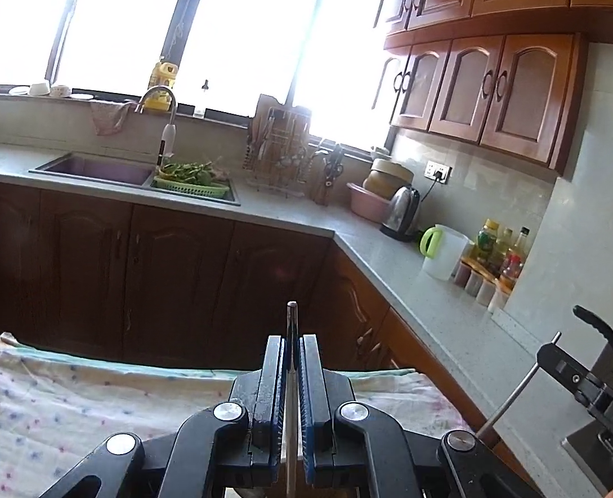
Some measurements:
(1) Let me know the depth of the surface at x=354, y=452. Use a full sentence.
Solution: Measured from the camera, the surface at x=354, y=452 is 0.070 metres away.
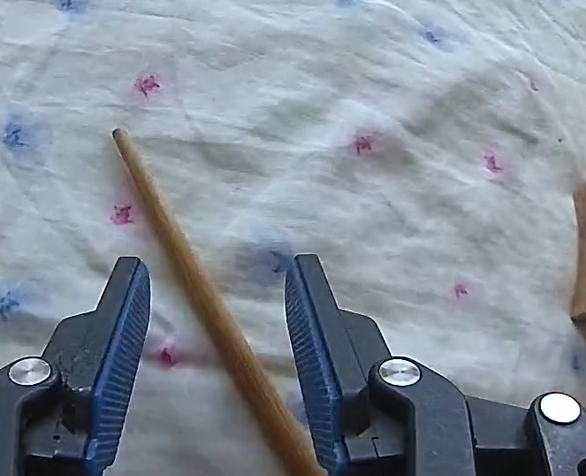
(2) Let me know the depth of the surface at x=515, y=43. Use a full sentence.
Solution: Measured from the camera, the surface at x=515, y=43 is 0.230 metres away.
